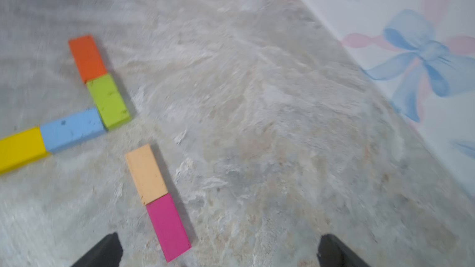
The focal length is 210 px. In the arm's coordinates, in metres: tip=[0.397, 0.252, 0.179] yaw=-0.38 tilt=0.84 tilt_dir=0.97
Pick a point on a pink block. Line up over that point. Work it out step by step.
Pink block: pixel (169, 228)
Where the gripper would land: (191, 223)
Error right in the image ≈ -0.025 m
Error up in the image ≈ -0.004 m
Image right, in the arm's axes = (cos(yaw), sin(yaw)) = (cos(-0.38), sin(-0.38)) = (0.929, -0.371)
Image up, in the arm's axes = (-sin(yaw), cos(yaw)) = (0.371, 0.929)
Move = error right × image right + error up × image up = -0.025 × (0.929, -0.371) + (-0.004) × (0.371, 0.929) = (-0.025, 0.006) m
Target = tip + move = (0.397, 0.252) + (-0.025, 0.006) = (0.372, 0.258) m
Length of the move = √((-0.025)² + 0.006²) = 0.026 m
Lined up before moving (within 0.02 m)? 0.026 ≥ 0.02, so no
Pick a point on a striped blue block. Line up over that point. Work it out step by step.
Striped blue block: pixel (79, 127)
Where the gripper would land: (191, 223)
Error right in the image ≈ -0.134 m
Error up in the image ≈ 0.096 m
Image right, in the arm's axes = (cos(yaw), sin(yaw)) = (cos(-0.38), sin(-0.38)) = (0.929, -0.371)
Image up, in the arm's axes = (-sin(yaw), cos(yaw)) = (0.371, 0.929)
Move = error right × image right + error up × image up = -0.134 × (0.929, -0.371) + 0.096 × (0.371, 0.929) = (-0.089, 0.139) m
Target = tip + move = (0.397, 0.252) + (-0.089, 0.139) = (0.308, 0.391) m
Length of the move = √((-0.089)² + 0.139²) = 0.165 m
Lined up before moving (within 0.02 m)? 0.165 ≥ 0.02, so no
